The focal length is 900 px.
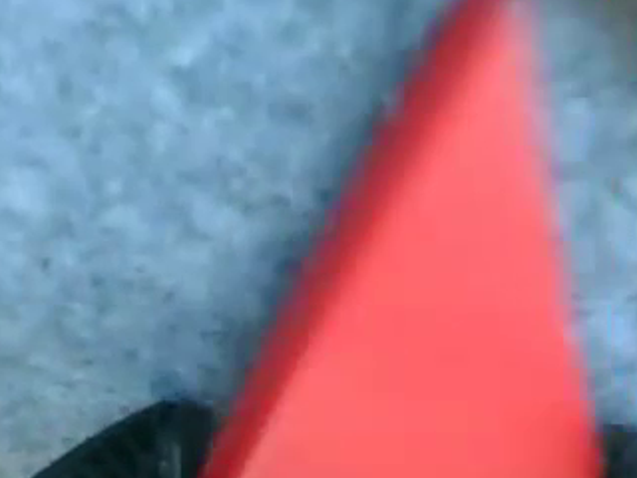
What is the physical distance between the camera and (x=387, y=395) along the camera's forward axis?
0.315 ft

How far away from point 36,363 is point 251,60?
0.049m

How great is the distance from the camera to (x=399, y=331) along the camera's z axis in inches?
3.59

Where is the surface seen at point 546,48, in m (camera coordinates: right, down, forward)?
(0.020, -0.017, 0.082)

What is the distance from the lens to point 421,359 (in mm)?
94

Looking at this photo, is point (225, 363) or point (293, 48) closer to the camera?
point (293, 48)

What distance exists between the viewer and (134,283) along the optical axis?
100 mm

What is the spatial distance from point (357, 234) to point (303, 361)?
15mm

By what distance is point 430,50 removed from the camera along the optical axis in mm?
82

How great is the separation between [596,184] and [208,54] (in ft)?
0.131

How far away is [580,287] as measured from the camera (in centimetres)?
9.7

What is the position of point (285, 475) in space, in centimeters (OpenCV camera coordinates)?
(-0.4, 2.6, 10.1)

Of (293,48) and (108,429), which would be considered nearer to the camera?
(293,48)

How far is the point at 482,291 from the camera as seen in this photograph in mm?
90

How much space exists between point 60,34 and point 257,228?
0.091 feet

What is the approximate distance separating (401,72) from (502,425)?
0.042 meters

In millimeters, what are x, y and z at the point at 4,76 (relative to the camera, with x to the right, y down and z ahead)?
(-30, -16, 85)

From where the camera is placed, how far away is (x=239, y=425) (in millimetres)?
102

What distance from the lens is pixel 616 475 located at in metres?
0.106

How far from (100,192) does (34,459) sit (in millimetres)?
45

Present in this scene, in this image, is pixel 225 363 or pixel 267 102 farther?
pixel 225 363
